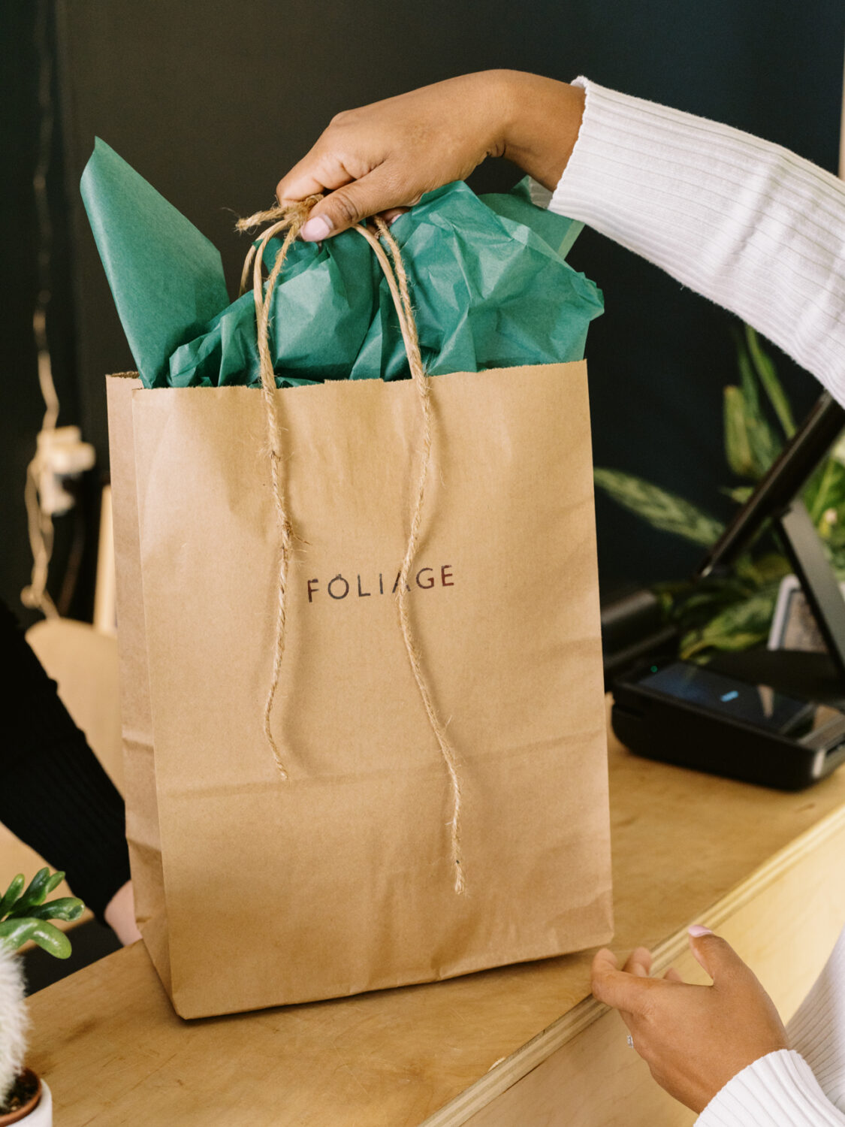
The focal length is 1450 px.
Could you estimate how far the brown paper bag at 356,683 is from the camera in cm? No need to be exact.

About 76 cm

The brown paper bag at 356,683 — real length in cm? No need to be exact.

About 40 cm

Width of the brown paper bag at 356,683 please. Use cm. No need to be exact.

About 25 cm

